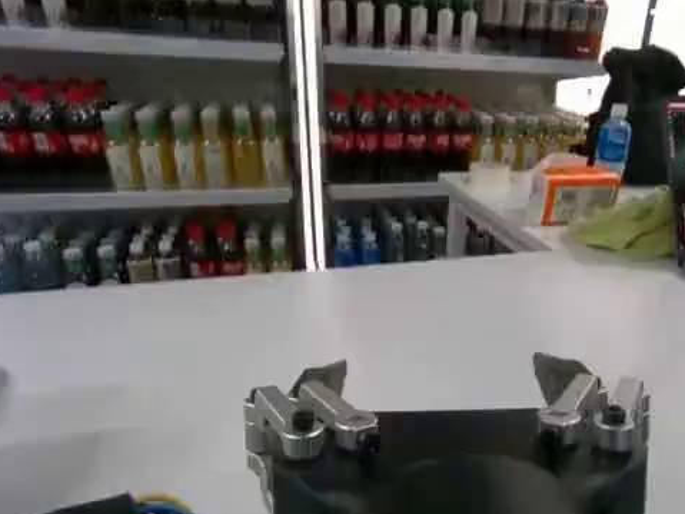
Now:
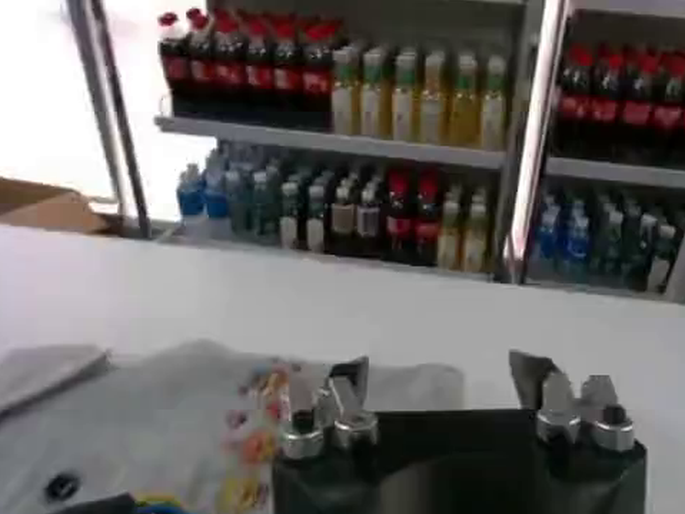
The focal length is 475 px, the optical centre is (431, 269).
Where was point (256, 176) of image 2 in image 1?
[27, 247]
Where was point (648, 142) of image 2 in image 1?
[407, 163]
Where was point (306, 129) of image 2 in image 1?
[80, 190]
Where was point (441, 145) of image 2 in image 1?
[230, 188]
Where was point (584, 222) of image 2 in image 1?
[372, 236]
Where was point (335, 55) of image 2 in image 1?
[103, 114]
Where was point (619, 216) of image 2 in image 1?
[399, 226]
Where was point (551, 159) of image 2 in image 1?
[333, 187]
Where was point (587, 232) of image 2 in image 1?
[377, 244]
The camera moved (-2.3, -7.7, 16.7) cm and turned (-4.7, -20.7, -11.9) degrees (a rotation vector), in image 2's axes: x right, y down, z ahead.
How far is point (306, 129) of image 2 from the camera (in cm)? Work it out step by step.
Same point in image 1: (80, 190)
Lens distortion: small
Without the rotation = (80, 190) rotated by (4.7, 20.7, 11.9) degrees = (315, 120)
Parallax in x = 315 − 306 = 9 px, too small to triangulate
Depth ≈ 116.6 cm
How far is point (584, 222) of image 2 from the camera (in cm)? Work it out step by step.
Same point in image 1: (372, 236)
Lens distortion: small
Without the rotation = (372, 236) rotated by (4.7, 20.7, 11.9) degrees = (558, 202)
Parallax in x = 558 − 584 = -26 px
Pixels from centre = 558 − 431 = 127 px
Depth = (focal length × move right − pixels from centre × move ahead) ÷ parallax = (475 × (-2.3) − 127 × 16.7) ÷ (-26) = (-1092.5 − 2120.9) ÷ (-26) = -3213.4 ÷ (-26) = 123.6 cm
